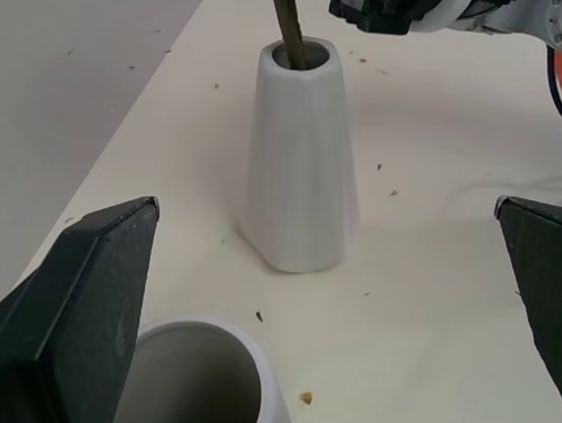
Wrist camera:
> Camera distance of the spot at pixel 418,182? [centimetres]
38.8 cm
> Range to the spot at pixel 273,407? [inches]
6.0 in
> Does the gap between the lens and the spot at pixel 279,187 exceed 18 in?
no
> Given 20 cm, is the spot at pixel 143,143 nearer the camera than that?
no
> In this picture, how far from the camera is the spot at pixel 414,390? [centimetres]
28.5 cm
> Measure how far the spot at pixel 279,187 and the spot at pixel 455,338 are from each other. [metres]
0.136 m
